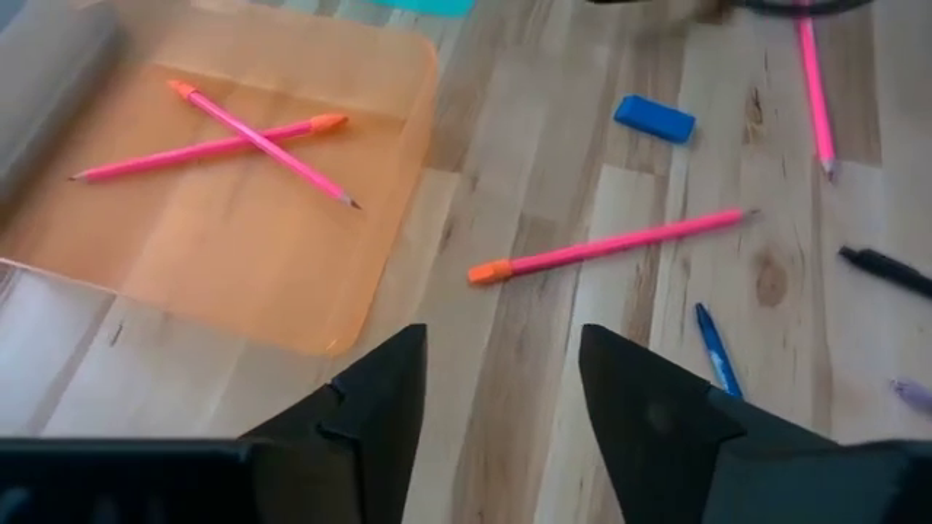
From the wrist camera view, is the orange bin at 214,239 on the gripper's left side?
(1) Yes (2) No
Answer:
(1)
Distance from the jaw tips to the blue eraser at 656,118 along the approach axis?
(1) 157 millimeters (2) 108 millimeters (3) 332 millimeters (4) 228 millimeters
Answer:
(4)
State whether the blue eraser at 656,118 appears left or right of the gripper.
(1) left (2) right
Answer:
(2)
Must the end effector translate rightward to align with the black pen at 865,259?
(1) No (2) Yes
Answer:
(2)
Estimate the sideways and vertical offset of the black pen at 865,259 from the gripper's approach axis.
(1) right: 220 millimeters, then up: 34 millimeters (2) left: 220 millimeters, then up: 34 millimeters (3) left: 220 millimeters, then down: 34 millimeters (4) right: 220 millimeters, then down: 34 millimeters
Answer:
(4)
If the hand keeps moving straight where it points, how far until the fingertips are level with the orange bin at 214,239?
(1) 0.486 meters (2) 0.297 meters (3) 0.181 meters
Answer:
(3)
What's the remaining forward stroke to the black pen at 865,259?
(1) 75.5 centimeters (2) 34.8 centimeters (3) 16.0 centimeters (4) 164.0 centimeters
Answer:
(3)
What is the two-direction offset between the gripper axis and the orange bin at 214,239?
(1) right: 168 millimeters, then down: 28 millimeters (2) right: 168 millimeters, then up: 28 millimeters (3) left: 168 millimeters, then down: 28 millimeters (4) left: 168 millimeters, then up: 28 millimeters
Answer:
(3)
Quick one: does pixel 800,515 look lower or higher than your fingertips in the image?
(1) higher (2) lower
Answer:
(2)
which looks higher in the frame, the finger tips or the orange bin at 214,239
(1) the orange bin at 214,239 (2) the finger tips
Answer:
(1)
